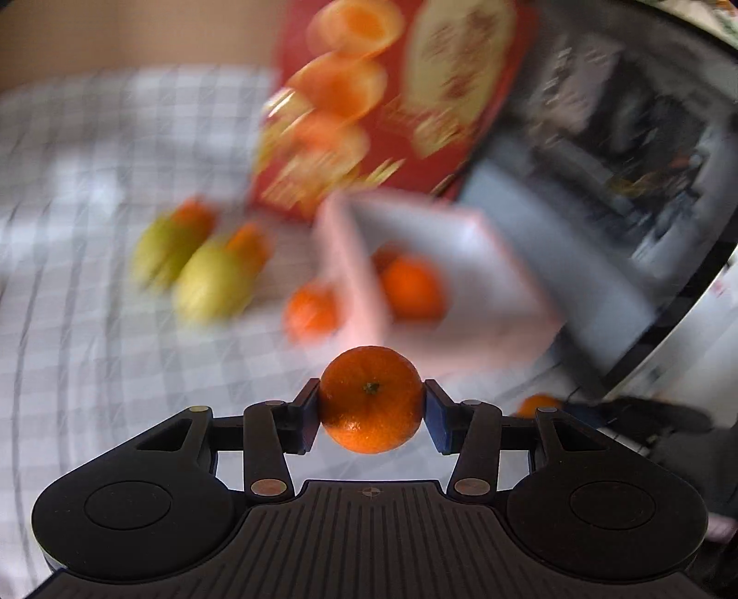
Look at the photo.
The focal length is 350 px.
- distance from camera to the small mandarin located at <312, 313>: 267 millimeters
- distance from camera to the checked cloth: 223 millimeters
- distance from camera to the deep-orange mandarin located at <371, 397>: 125 millimeters
- distance from camera to the pink box: 284 millimeters
- estimated width of the deep-orange mandarin located at <371, 397>: 39 millimeters
